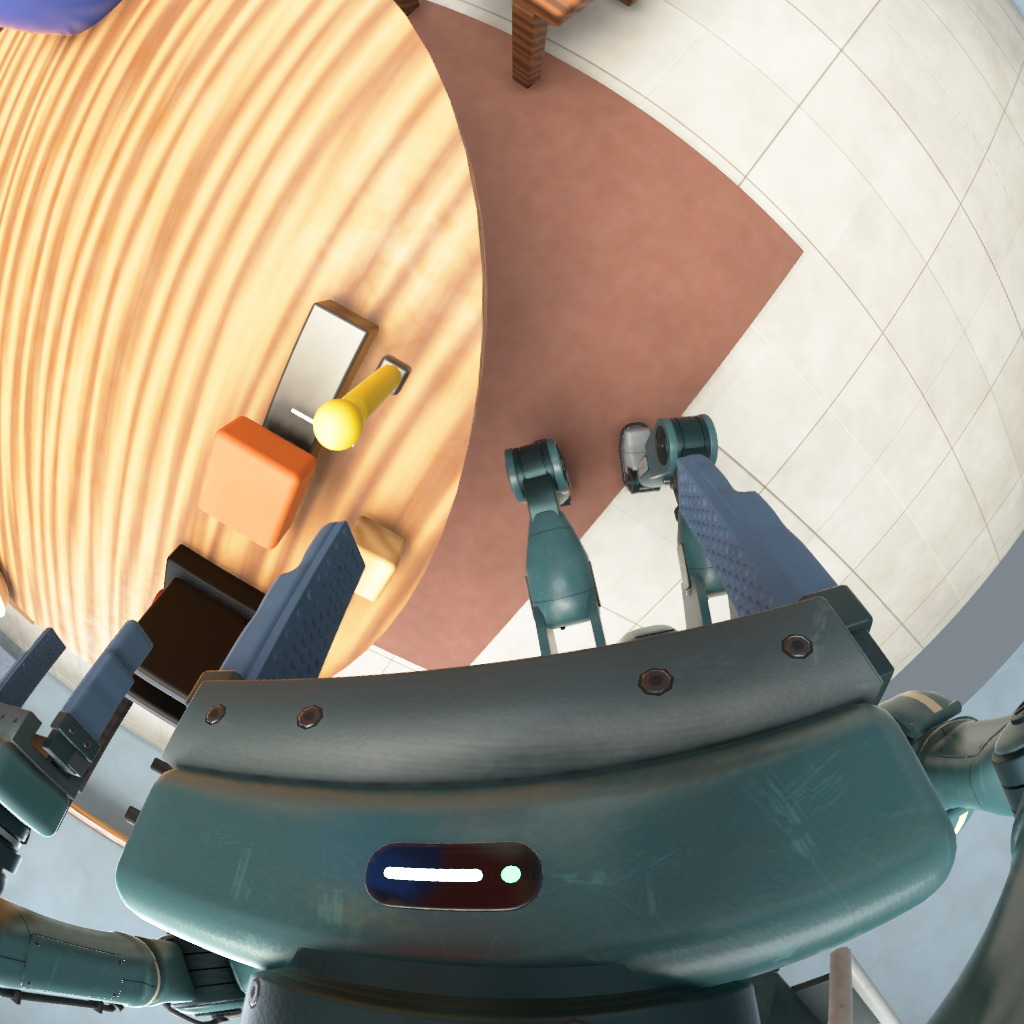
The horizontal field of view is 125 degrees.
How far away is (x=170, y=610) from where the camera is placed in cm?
45.4

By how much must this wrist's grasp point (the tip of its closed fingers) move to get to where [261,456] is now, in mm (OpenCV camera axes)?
(-206, -47, 193)

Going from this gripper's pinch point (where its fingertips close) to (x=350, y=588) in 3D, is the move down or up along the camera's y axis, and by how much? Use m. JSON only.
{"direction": "down", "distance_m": 0.024}

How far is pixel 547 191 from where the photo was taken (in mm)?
949

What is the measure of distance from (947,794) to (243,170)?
807 millimetres

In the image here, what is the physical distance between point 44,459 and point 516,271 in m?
1.07

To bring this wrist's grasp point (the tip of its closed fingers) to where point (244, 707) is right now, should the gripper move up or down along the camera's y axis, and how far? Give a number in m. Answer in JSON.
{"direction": "down", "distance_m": 0.032}

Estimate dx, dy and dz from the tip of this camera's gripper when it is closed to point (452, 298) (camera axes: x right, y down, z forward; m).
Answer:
(-0.053, -0.194, 0.238)

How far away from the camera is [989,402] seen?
1138 mm

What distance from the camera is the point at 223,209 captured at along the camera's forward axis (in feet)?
1.09

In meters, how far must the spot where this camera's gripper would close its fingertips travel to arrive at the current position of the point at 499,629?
1.52

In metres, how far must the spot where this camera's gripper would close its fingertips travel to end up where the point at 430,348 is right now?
0.31

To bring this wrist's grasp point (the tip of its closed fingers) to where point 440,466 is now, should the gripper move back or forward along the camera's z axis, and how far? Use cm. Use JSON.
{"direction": "forward", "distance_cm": 31.9}

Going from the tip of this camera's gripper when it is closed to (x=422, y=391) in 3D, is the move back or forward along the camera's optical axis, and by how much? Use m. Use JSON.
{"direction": "forward", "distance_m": 0.281}

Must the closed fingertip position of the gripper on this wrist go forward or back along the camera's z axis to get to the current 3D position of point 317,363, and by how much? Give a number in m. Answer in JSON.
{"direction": "forward", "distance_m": 0.226}

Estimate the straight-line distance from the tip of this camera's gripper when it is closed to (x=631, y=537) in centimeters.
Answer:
133.6

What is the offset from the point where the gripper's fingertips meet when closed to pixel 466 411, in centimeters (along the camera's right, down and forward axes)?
(-4.4, -9.8, 29.1)

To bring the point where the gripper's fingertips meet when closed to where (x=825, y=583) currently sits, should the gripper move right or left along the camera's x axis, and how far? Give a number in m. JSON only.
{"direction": "right", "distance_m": 0.063}

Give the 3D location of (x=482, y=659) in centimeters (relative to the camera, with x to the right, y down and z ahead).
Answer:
(-11.1, 55.4, 169.9)

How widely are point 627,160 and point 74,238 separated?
1133mm
